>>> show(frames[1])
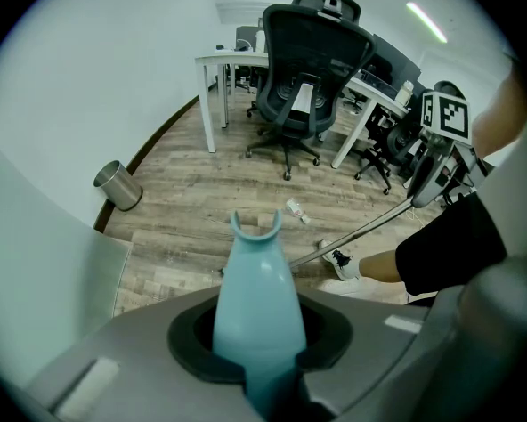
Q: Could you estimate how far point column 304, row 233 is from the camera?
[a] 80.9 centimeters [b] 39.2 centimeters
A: [a] 80.9 centimeters
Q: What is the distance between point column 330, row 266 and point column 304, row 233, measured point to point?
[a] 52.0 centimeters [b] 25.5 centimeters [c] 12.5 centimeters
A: [b] 25.5 centimeters
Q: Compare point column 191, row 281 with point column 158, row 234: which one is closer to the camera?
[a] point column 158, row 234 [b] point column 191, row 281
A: [b] point column 191, row 281
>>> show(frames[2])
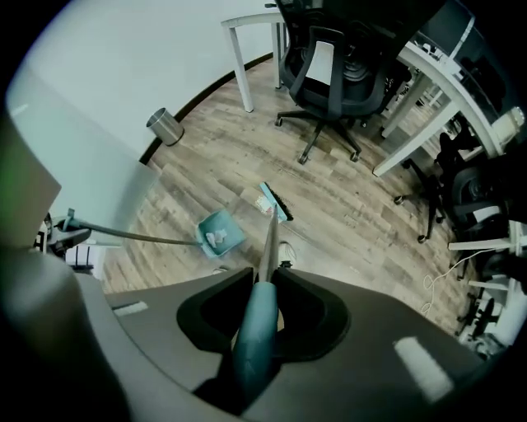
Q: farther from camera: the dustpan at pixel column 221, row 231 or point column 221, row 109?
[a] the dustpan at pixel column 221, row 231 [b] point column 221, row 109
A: [b] point column 221, row 109
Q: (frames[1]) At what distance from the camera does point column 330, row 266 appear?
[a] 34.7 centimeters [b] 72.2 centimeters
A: [b] 72.2 centimeters
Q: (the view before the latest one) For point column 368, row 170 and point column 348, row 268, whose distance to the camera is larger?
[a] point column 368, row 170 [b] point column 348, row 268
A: [a] point column 368, row 170
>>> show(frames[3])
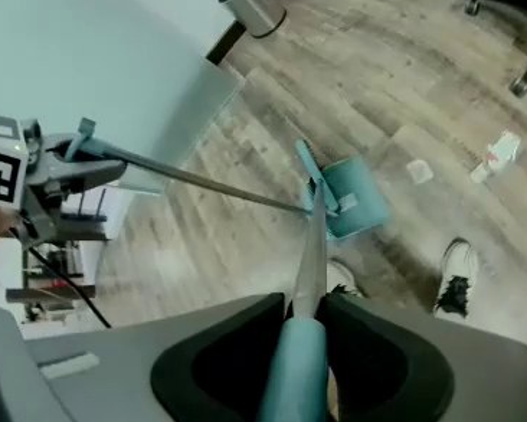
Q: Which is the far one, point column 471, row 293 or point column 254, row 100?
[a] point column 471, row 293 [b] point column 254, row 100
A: [b] point column 254, row 100
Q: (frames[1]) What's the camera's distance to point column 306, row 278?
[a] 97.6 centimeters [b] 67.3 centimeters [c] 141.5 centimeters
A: [b] 67.3 centimeters
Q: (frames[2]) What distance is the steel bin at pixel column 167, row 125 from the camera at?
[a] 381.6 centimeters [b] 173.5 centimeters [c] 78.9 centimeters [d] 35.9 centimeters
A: [c] 78.9 centimeters
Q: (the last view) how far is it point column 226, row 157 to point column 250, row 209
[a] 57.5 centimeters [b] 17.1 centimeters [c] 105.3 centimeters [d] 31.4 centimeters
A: [d] 31.4 centimeters
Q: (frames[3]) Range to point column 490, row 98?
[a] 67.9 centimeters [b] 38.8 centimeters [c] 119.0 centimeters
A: [b] 38.8 centimeters
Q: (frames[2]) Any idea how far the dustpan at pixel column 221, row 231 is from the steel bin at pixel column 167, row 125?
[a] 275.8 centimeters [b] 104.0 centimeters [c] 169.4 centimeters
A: [b] 104.0 centimeters
